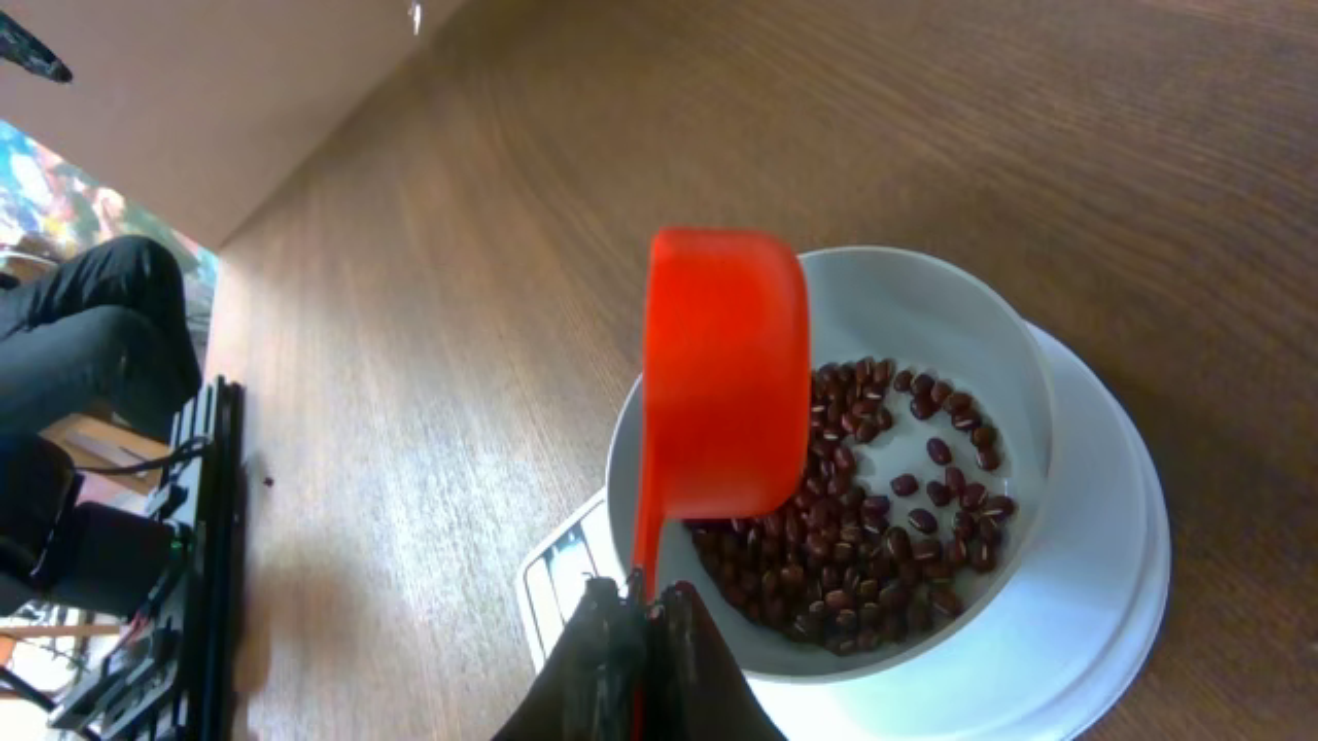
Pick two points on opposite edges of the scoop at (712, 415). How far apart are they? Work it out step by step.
Actual span ≈ 2.5 cm
Endpoints: (642, 412), (809, 421)
Apparent span = √((809 − 642)² + (421 − 412)²) = 167 px
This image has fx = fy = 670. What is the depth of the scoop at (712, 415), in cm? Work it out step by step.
Depth = focal length × actual span ÷ apparent span = 670 × 2.5 ÷ 167 = 10.0 cm
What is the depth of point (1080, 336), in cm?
23.3
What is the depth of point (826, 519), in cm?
19.7
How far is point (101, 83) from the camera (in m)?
0.738
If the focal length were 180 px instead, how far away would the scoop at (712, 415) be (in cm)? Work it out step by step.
Depth = focal length × actual span ÷ apparent span = 180 × 2.5 ÷ 167 = 2.7 cm
